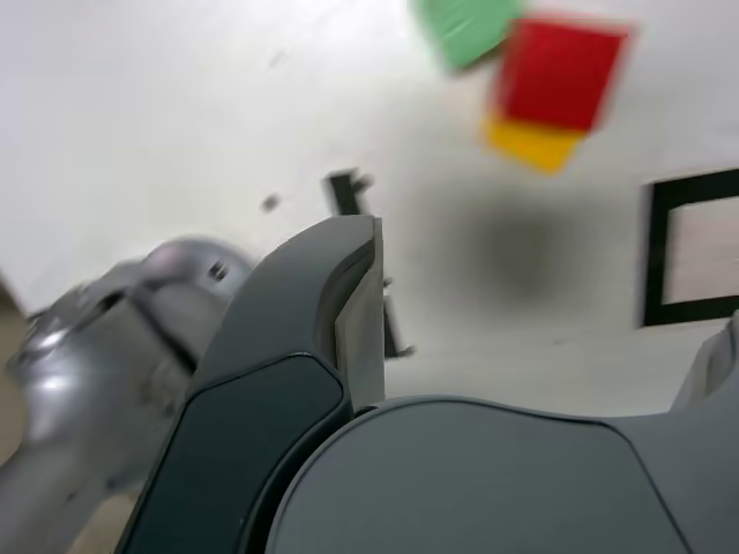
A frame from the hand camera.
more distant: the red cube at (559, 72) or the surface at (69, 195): surface at (69, 195)
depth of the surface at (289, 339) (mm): 78
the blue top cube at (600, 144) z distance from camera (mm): No blue top cube visible.
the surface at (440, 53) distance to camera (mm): 240
